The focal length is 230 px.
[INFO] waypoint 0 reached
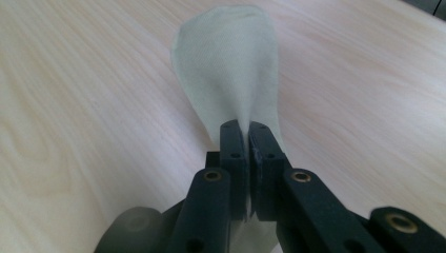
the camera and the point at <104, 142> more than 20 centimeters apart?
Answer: No.
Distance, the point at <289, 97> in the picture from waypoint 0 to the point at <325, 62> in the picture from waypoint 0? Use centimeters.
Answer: Approximately 4.9 centimeters.
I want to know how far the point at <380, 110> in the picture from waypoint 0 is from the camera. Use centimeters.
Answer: Approximately 17.4 centimeters.
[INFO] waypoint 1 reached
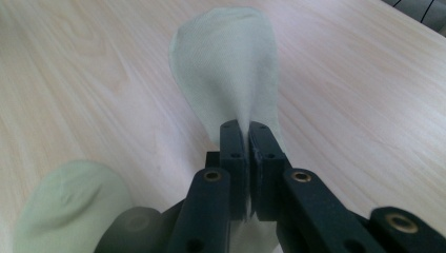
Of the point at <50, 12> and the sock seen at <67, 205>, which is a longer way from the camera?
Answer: The point at <50, 12>.
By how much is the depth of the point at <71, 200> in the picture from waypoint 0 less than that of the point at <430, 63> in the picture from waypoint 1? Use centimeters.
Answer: 11.2 centimeters.
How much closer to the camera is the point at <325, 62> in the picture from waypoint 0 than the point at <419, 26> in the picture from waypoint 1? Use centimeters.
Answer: 9.0 centimeters.
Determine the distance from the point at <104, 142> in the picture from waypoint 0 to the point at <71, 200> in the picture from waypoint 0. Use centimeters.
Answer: Approximately 4.3 centimeters.
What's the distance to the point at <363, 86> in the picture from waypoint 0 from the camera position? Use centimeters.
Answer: Approximately 18.3 centimeters.
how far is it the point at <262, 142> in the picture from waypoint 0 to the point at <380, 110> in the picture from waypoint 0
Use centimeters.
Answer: Approximately 13.6 centimeters.
